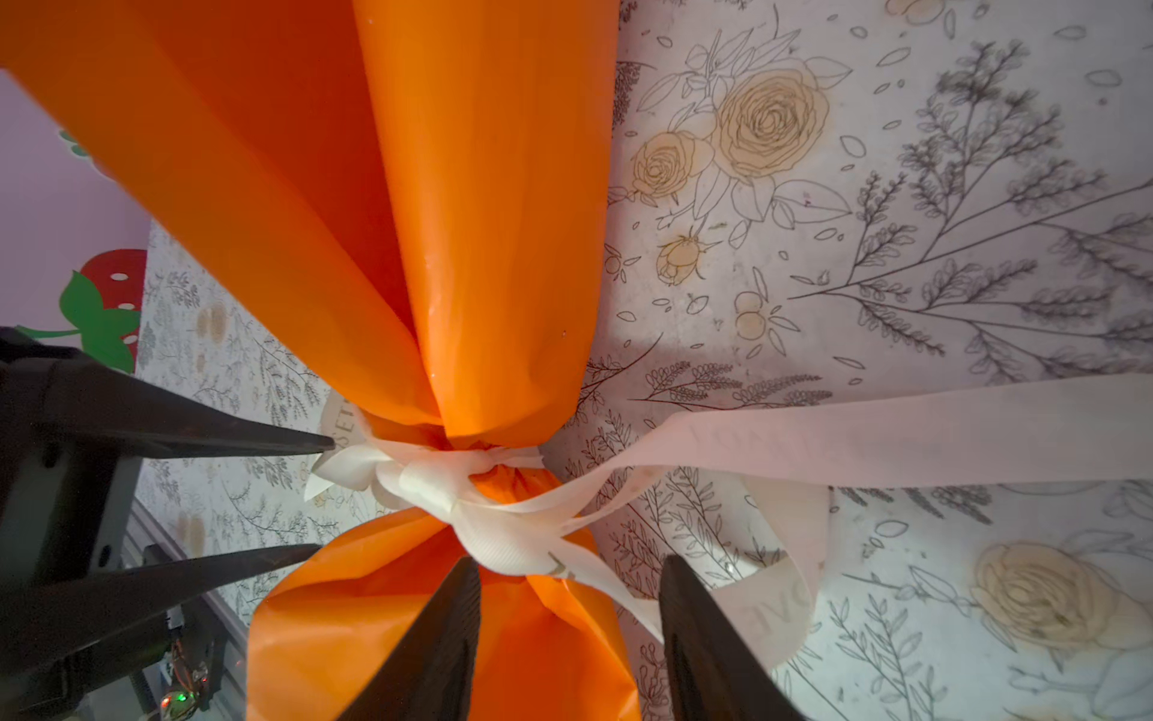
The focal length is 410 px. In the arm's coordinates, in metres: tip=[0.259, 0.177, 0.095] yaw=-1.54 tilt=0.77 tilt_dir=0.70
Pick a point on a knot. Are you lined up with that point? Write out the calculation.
Knot: pixel (436, 482)
Spot straight below the gripper: (671, 502)
Error right in the image ≈ -0.053 m
Error up in the image ≈ 0.016 m
Image right, in the arm's axes = (cos(yaw), sin(yaw)) = (cos(-1.54), sin(-1.54)) = (0.031, -1.000)
Image up, in the arm's axes = (-sin(yaw), cos(yaw)) = (1.000, 0.031)
Move = error right × image right + error up × image up = -0.053 × (0.031, -1.000) + 0.016 × (1.000, 0.031) = (0.014, 0.053) m
New position = tip + move = (0.259, 0.177) + (0.014, 0.053) = (0.273, 0.230) m
Distance to move = √(0.014² + 0.053²) = 0.055 m
Lined up (within 0.02 m)? 0.055 ≥ 0.02, so no
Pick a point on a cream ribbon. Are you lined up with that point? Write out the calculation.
Cream ribbon: pixel (875, 431)
Spot straight below the gripper: (671, 502)
Error right in the image ≈ 0.069 m
Error up in the image ≈ 0.030 m
Image right, in the arm's axes = (cos(yaw), sin(yaw)) = (cos(-1.54), sin(-1.54)) = (0.031, -1.000)
Image up, in the arm's axes = (-sin(yaw), cos(yaw)) = (1.000, 0.031)
Move = error right × image right + error up × image up = 0.069 × (0.031, -1.000) + 0.030 × (1.000, 0.031) = (0.032, -0.068) m
New position = tip + move = (0.259, 0.177) + (0.032, -0.068) = (0.291, 0.109) m
Distance to move = √(0.032² + (-0.068)²) = 0.075 m
Lined up (within 0.02 m)? 0.075 ≥ 0.02, so no
